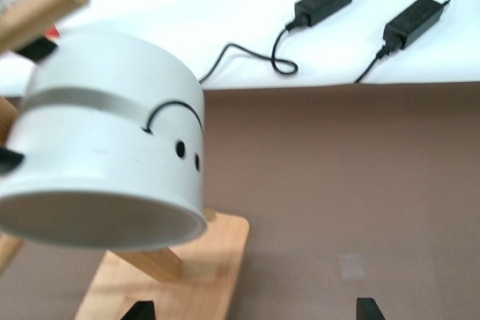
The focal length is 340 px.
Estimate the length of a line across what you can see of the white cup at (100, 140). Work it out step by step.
Real span: about 11.3 cm
Edge pixels: (100, 33), (100, 247)
Apparent span = 247 - 33 = 214 px
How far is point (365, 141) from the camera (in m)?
0.470
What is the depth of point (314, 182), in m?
0.442
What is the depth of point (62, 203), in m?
0.165
